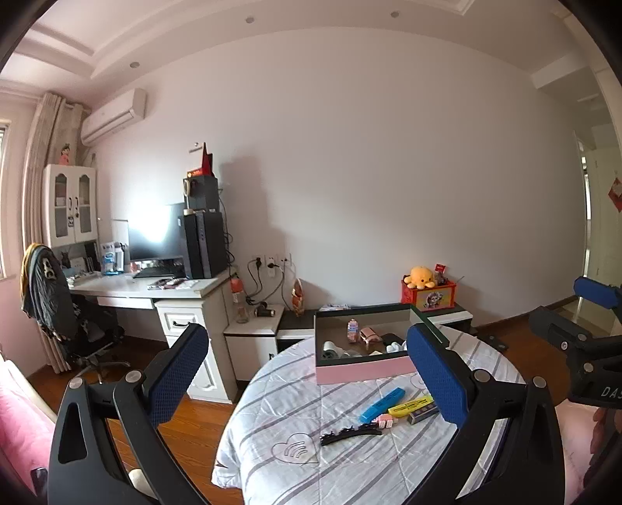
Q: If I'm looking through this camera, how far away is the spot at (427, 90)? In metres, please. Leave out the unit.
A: 1.30
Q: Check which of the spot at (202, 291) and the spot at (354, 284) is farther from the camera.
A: spot at (354, 284)
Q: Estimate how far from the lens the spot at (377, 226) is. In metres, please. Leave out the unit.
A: 1.47
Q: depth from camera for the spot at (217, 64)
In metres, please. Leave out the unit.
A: 1.34
